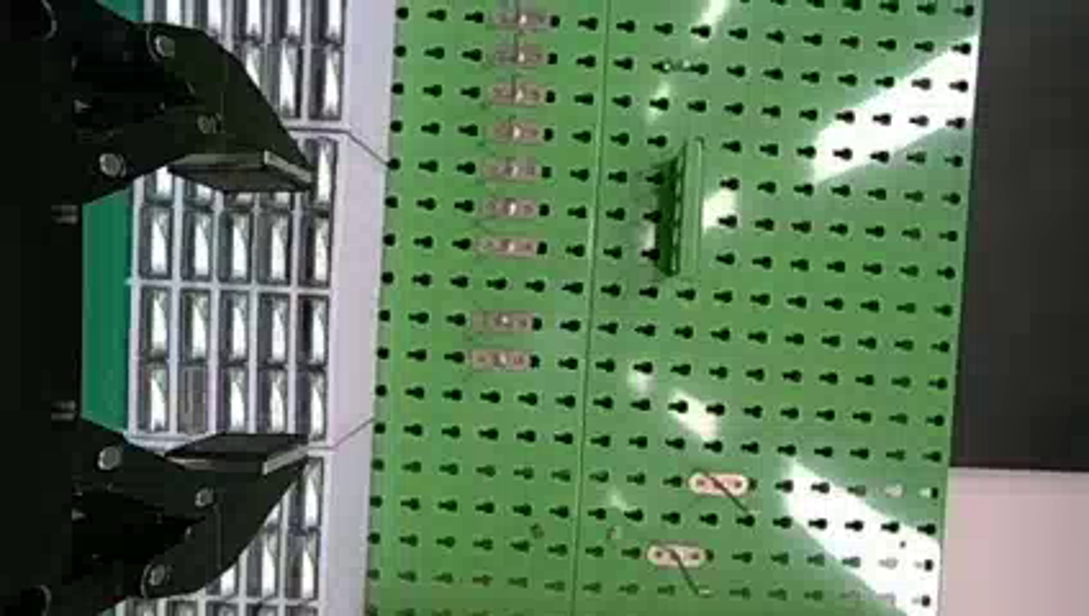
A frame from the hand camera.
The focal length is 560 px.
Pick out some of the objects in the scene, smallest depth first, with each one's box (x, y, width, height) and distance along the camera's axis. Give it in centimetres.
- small metal bracket: [493, 41, 54, 28]; 72.5 cm
- small metal bracket: [488, 80, 59, 28]; 72.5 cm
- small metal bracket: [483, 157, 61, 25]; 72.6 cm
- small metal bracket: [491, 121, 56, 23]; 72.6 cm
- small metal bracket: [480, 198, 59, 20]; 72.7 cm
- small metal bracket: [478, 236, 64, 23]; 72.7 cm
- small metal bracket: [470, 349, 62, 23]; 73.0 cm
- small metal bracket: [473, 311, 61, 23]; 73.0 cm
- green pegboard: [367, 0, 612, 616]; 73.2 cm
- beige hook plate: [688, 472, 62, 26]; 73.3 cm
- beige hook plate: [647, 544, 62, 26]; 73.9 cm

